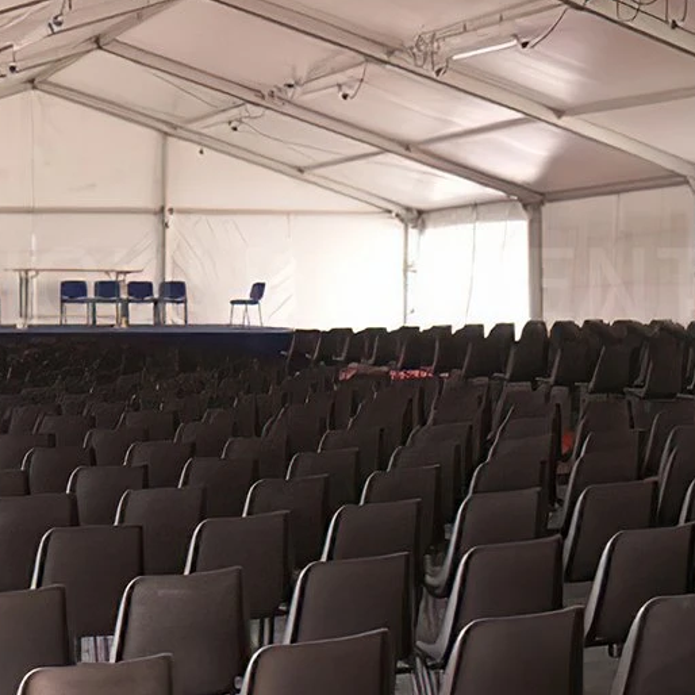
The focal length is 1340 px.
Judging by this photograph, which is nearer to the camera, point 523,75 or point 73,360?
point 73,360

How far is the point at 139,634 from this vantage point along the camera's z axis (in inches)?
142

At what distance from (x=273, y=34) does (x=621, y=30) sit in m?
5.64

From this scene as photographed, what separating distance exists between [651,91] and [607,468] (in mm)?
11506

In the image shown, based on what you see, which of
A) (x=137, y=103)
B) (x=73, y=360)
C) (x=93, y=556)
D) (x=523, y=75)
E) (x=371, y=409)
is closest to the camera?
(x=93, y=556)

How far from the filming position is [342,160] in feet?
80.4

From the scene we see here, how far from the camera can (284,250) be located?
26.1 meters

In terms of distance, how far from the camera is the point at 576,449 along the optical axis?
22.8 feet

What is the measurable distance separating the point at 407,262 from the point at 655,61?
12.0 m

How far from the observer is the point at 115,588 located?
172 inches

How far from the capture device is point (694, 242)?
1959 cm

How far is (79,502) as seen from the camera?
5.55 meters

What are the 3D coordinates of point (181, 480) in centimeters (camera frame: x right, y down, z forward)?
(-72, 58, 585)

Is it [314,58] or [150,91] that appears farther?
[150,91]

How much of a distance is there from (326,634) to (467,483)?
3037 millimetres

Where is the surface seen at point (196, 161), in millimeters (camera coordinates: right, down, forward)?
(-2901, -3576, 25639)

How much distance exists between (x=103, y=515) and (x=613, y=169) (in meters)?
16.1

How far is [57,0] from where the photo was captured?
602 inches

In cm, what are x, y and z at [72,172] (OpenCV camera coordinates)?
(-516, -328, 2494)

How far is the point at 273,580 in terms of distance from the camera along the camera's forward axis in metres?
4.58

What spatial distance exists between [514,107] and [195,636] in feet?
49.8

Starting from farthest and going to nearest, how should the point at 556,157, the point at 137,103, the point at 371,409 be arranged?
the point at 137,103
the point at 556,157
the point at 371,409
